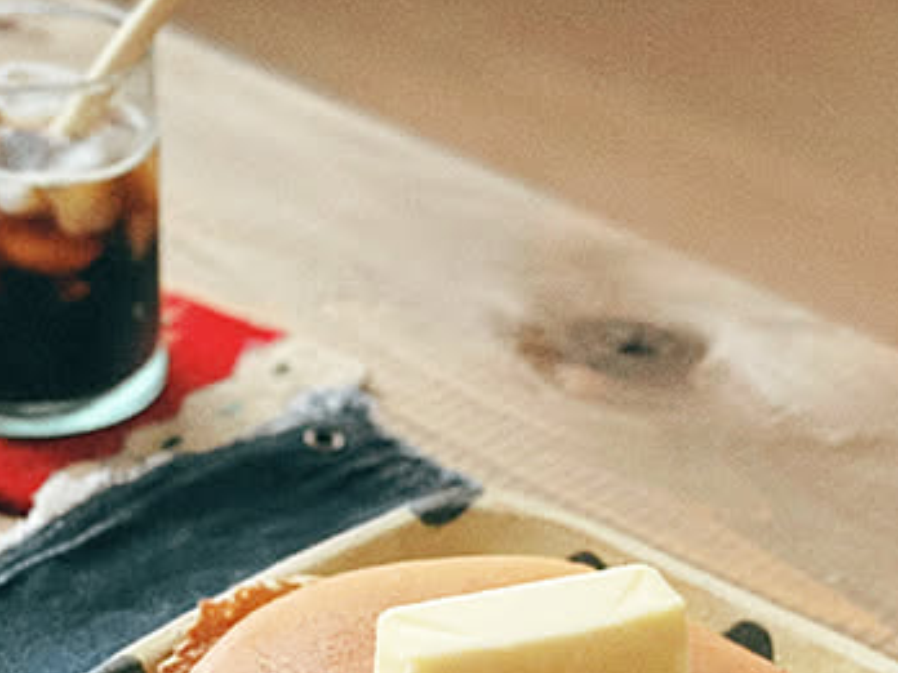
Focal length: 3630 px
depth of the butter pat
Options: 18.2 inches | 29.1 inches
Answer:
29.1 inches
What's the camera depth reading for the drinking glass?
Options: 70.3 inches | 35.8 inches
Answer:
35.8 inches
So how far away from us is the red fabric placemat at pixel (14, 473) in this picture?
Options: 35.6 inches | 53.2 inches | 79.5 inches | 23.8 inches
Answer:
35.6 inches
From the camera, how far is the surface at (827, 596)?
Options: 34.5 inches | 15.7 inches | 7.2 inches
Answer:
34.5 inches
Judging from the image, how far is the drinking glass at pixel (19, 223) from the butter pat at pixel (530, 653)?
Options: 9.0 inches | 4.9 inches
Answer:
9.0 inches
